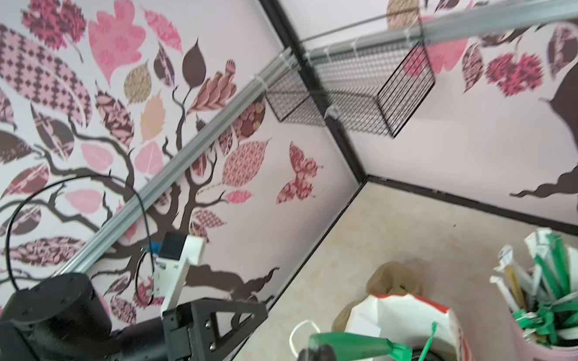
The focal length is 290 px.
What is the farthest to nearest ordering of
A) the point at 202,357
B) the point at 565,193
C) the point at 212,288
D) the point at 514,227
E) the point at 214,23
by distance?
the point at 212,288 → the point at 214,23 → the point at 514,227 → the point at 565,193 → the point at 202,357

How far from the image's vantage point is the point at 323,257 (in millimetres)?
845

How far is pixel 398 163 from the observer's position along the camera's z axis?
84.4cm

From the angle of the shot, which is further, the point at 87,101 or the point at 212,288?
the point at 212,288

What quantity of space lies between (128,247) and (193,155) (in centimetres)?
23.5

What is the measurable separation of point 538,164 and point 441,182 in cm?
24.0

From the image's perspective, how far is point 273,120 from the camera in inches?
31.69

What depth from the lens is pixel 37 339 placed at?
264 millimetres

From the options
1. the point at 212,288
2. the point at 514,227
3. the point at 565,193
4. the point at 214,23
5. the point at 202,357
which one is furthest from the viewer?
the point at 212,288

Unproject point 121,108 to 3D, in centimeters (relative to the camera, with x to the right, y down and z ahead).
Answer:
(-32.8, -13.3, 62.6)

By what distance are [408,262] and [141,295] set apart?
2.073 ft

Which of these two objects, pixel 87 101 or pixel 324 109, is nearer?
pixel 87 101

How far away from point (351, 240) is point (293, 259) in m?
0.206

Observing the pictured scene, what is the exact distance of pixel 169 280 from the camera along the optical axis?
347mm

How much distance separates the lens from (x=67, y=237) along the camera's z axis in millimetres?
613

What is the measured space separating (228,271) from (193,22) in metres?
0.572

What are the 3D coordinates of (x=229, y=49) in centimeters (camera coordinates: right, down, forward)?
(-13.4, -28.4, 71.6)

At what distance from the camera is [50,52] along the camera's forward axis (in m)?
0.557

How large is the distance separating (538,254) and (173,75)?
2.355 ft

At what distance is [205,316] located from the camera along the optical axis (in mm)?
309

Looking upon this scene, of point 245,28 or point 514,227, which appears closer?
point 514,227

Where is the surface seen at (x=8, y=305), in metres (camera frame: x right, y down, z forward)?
(-0.248, 0.106, 0.281)

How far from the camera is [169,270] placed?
349 millimetres
